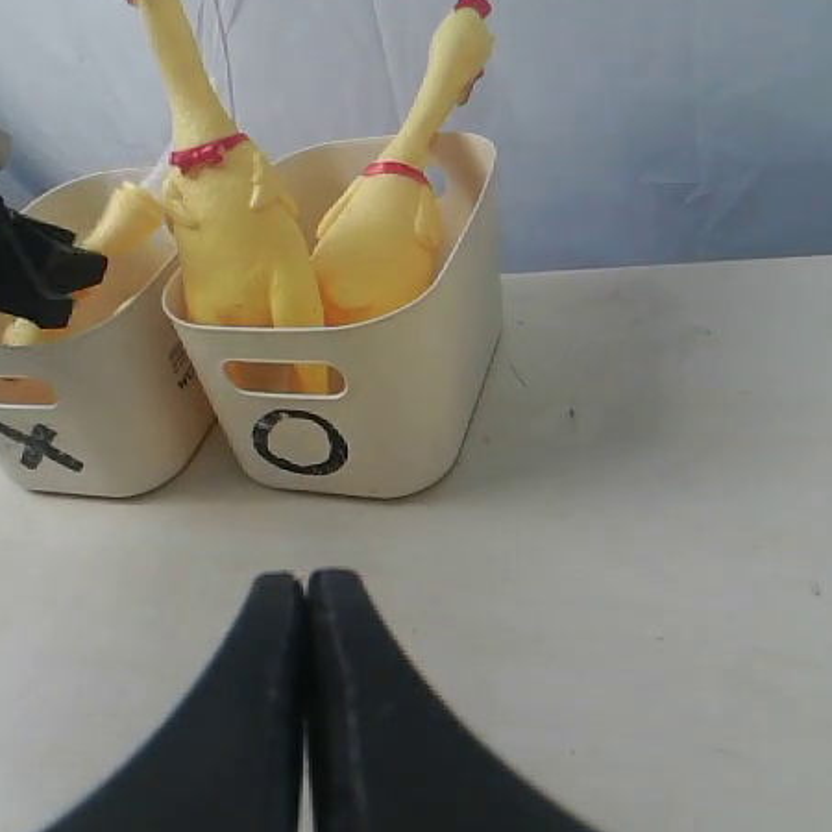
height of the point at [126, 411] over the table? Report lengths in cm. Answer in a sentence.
It's 7.4 centimetres up.
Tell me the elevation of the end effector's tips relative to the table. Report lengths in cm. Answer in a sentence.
The drop is 30.3 centimetres.
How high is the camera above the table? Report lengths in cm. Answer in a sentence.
It's 39.9 centimetres up.
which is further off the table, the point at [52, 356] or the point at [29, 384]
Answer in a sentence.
It's the point at [52, 356].
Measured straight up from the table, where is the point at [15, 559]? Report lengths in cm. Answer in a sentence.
Its height is 0.0 centimetres.
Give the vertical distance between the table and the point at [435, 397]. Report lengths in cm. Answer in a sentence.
It's 6.6 centimetres up.
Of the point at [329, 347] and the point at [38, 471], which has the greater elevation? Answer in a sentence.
The point at [329, 347] is higher.
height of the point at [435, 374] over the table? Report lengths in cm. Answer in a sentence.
Its height is 8.1 centimetres.
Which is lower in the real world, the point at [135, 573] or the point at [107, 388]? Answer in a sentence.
It's the point at [135, 573].
